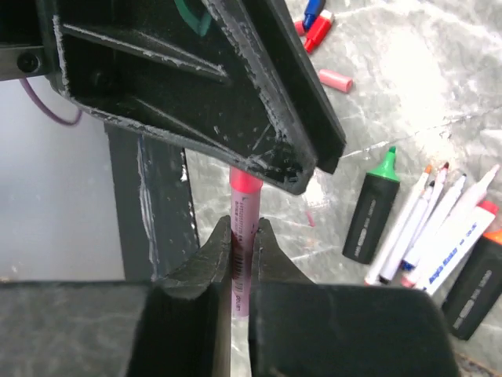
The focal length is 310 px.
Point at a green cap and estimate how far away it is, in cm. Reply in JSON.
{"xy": [384, 170], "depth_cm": 24.9}
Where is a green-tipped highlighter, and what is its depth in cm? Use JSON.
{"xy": [380, 186], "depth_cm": 24.7}
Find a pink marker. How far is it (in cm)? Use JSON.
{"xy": [246, 186], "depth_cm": 10.9}
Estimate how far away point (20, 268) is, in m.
0.49
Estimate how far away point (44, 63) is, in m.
0.10
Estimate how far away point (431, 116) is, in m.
0.25
